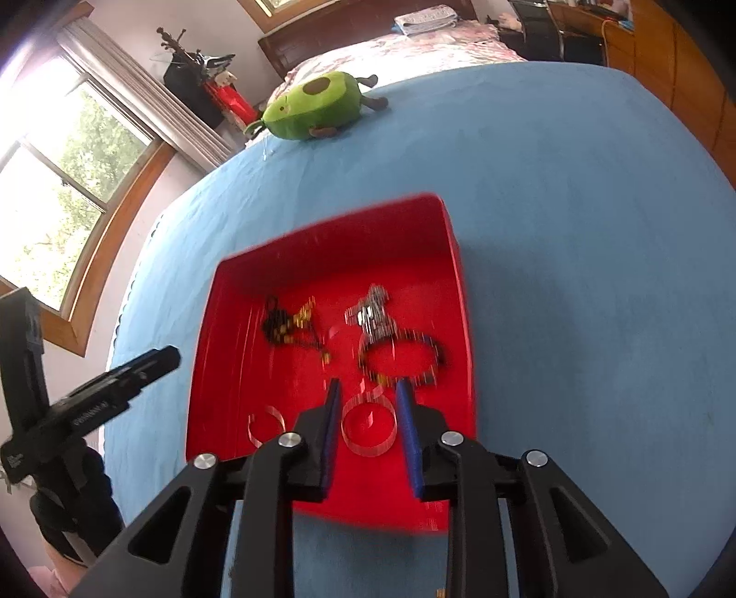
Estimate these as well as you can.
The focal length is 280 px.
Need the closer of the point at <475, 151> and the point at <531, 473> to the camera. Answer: the point at <531, 473>
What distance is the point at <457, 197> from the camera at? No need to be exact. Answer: 266 mm
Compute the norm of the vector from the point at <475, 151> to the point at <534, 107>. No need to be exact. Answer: 152 mm
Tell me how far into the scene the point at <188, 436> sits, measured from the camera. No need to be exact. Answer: 212 mm
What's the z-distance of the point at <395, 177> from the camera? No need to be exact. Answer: 310 mm
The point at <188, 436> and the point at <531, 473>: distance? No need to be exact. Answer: 275 mm
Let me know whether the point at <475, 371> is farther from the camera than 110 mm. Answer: yep
